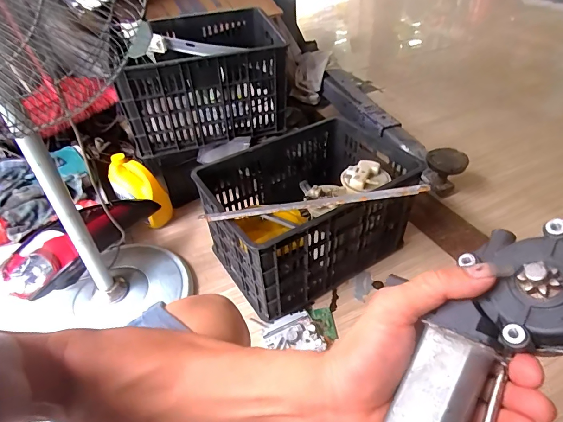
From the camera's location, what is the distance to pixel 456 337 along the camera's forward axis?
0.20 metres

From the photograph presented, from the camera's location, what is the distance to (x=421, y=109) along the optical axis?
180.4cm

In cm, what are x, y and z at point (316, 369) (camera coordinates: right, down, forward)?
(2.2, 10.1, 22.9)

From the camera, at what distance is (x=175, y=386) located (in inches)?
10.25

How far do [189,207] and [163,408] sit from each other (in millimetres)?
1032

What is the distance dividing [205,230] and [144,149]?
1.026ft

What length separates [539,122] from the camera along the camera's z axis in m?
1.61

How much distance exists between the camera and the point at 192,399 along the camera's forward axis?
25.6 centimetres

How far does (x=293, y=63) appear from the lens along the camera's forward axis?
2.01 metres

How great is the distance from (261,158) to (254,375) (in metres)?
0.86

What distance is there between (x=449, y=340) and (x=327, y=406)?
0.276ft

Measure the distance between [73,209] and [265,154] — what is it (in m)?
0.52

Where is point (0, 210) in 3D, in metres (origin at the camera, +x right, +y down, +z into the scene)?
(-0.756, -0.002, 0.959)

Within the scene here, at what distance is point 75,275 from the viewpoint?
2.938ft

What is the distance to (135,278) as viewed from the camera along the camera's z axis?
96.2 cm

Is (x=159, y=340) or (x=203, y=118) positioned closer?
(x=159, y=340)

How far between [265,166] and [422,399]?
3.112ft

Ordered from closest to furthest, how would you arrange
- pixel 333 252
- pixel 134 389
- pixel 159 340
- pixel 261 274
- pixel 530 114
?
pixel 134 389 < pixel 159 340 < pixel 261 274 < pixel 333 252 < pixel 530 114

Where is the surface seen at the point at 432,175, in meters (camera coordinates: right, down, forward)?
(0.516, -0.119, 1.251)

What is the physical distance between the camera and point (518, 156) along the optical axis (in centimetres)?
140.6

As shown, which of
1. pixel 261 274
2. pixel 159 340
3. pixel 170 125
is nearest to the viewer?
pixel 159 340

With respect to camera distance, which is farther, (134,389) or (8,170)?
(8,170)

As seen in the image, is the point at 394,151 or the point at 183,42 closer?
the point at 394,151
